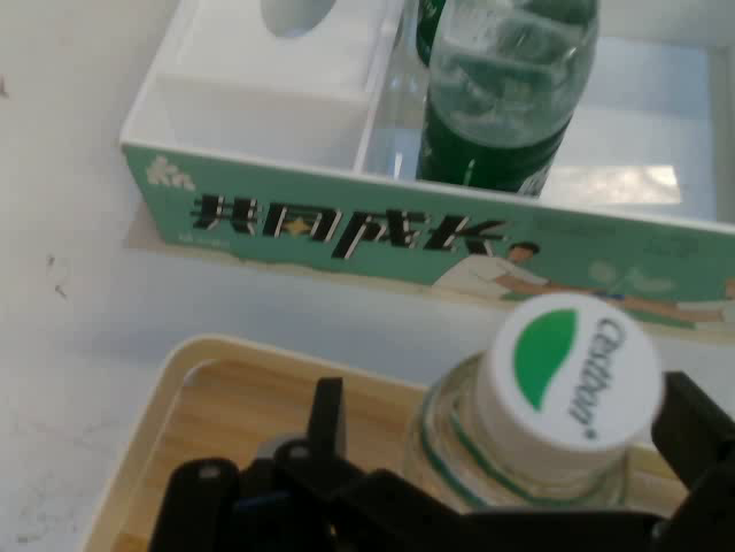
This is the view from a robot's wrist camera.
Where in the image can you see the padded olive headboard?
No padded olive headboard visible.
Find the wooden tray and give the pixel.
(230, 404)
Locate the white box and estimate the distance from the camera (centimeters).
(263, 105), 32.3 centimeters
